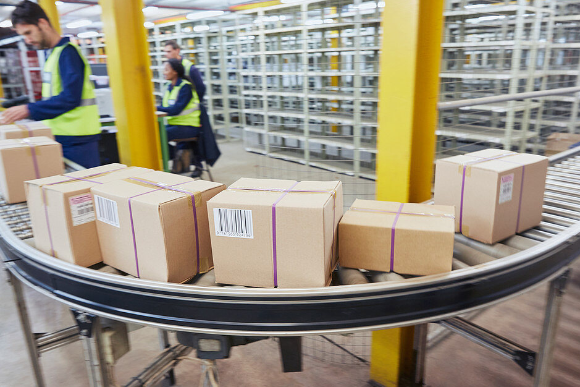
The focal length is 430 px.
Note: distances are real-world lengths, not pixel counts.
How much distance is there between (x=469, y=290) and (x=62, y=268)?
1413 mm

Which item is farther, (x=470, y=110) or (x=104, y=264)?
(x=470, y=110)

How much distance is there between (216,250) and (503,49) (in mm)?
5253

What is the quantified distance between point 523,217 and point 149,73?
2.94 meters

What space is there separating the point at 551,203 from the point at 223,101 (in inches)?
359

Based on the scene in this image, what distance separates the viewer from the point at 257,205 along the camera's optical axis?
137cm

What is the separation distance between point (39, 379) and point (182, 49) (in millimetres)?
10160

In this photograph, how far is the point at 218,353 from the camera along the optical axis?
1.46 m

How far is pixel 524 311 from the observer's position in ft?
10.6

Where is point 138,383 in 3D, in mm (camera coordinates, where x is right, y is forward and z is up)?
(-673, 1925, -846)

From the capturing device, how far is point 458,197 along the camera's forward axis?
188 cm

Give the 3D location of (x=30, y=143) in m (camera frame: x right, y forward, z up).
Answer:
(-1.55, 2.63, 0.30)

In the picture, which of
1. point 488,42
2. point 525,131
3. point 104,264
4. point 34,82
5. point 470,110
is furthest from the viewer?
point 34,82

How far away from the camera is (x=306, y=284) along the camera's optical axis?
1382 mm

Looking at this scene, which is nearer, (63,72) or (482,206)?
(482,206)

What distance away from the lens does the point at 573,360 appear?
2678 millimetres

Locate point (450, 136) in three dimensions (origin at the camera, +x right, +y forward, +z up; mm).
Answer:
(2282, 6029, 811)

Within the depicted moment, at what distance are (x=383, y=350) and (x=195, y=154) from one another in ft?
14.5

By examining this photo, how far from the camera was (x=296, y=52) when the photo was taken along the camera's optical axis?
7323 mm

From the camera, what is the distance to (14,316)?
3.35m

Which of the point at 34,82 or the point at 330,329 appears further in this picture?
the point at 34,82

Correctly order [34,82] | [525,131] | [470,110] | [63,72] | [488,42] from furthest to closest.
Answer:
[34,82] → [470,110] → [525,131] → [488,42] → [63,72]

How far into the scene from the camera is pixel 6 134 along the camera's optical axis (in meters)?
3.10
